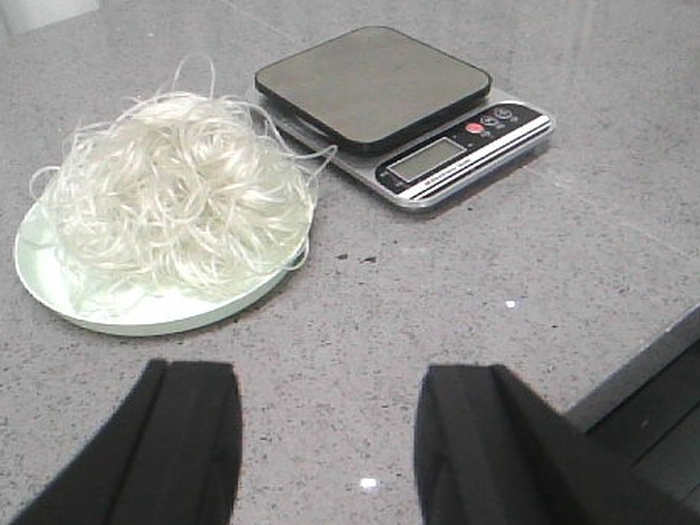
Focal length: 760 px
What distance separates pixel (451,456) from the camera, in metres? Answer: 0.094
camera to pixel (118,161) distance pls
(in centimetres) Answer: 43.9
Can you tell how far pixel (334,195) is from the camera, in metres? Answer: 0.516
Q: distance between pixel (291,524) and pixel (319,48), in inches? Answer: 15.4
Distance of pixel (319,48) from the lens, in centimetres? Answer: 60.4
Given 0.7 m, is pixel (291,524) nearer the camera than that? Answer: yep
